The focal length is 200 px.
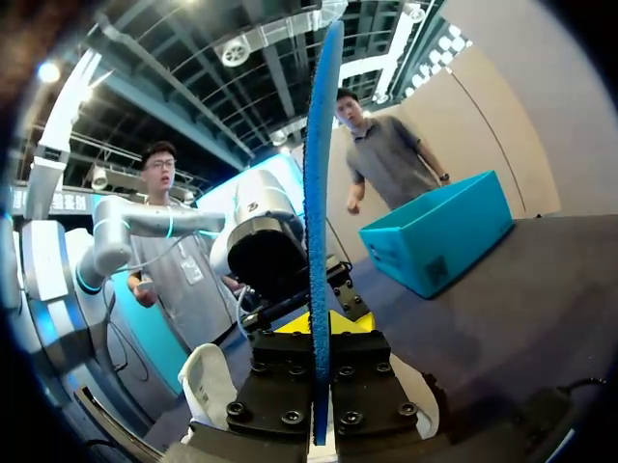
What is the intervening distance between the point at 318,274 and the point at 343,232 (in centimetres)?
199.5

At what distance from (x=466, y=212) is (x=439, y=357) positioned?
0.27 metres

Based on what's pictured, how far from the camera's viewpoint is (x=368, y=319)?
0.16 meters

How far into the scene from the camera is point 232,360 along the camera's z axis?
0.45 m

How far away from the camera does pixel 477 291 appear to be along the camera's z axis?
0.803 ft

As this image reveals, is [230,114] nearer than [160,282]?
No

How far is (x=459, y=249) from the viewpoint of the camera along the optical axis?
0.32 metres

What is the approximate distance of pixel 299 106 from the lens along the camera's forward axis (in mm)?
5254

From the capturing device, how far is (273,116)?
5.45 m

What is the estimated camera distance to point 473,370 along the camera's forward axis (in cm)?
13.1

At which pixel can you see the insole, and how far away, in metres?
(319, 192), 0.068 metres

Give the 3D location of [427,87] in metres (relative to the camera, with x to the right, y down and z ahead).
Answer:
(1.100, -1.582, 1.501)

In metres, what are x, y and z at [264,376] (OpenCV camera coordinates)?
(-0.022, 0.052, 0.061)

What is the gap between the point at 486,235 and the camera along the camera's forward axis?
1.045ft

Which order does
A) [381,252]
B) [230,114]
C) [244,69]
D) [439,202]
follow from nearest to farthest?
[381,252] < [439,202] < [244,69] < [230,114]

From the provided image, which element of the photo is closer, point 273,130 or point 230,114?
point 230,114

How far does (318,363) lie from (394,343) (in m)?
0.24

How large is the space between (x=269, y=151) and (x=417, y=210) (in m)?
6.73
